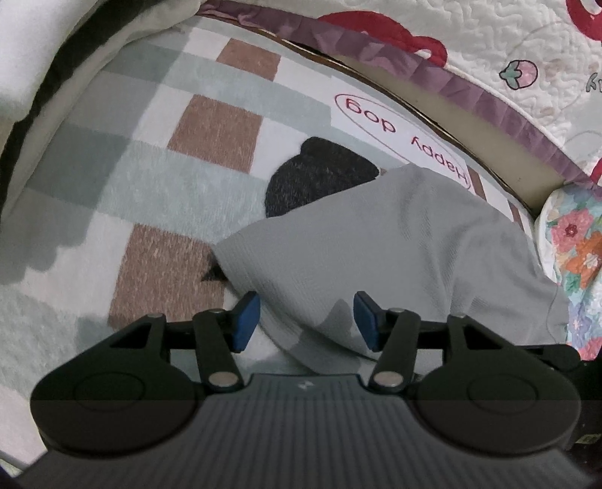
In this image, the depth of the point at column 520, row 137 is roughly 0.398 m.
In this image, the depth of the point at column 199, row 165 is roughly 0.198 m.
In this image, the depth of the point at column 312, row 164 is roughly 0.252 m.
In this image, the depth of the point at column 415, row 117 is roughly 0.411 m.
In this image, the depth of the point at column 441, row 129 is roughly 0.449 m.
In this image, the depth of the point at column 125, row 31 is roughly 0.165 m.
